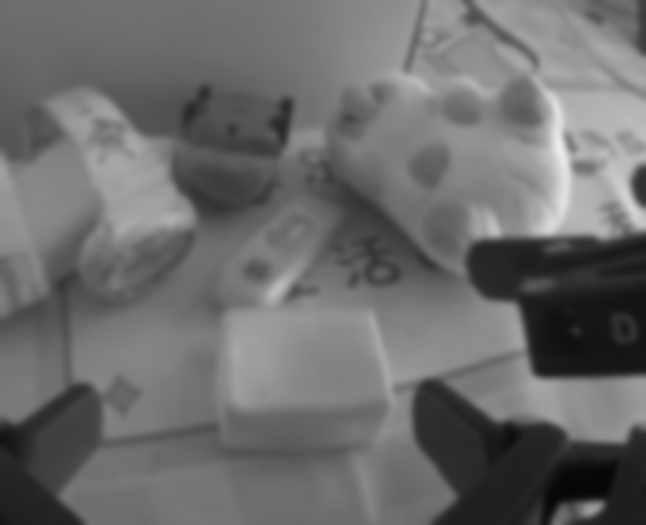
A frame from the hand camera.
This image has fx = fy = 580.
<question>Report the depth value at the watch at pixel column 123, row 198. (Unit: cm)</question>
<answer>I'd estimate 18.0 centimeters.</answer>
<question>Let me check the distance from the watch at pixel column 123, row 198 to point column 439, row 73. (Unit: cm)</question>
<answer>My estimate is 26.6 centimeters.</answer>
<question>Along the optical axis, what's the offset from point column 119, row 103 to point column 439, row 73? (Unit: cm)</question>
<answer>Roughly 12.1 centimeters.</answer>
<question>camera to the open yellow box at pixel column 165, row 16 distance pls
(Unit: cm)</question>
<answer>Somewhere near 22.9 centimeters.</answer>
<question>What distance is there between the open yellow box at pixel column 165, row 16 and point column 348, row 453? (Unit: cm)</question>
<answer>Around 19.1 centimeters, point to point.</answer>
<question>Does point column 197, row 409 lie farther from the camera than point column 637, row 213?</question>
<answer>no</answer>
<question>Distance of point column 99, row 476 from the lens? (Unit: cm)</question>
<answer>Roughly 17.4 centimeters from the viewpoint.</answer>
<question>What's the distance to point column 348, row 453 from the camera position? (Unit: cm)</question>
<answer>It's roughly 19.7 centimeters from the lens.</answer>
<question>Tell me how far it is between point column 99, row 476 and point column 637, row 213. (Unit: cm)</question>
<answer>Straight line: 31.5 centimeters.</answer>
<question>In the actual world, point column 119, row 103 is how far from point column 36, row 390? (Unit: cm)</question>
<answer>Approximately 13.9 centimeters.</answer>
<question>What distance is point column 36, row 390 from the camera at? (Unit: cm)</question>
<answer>The camera is 18.9 centimeters from point column 36, row 390.</answer>
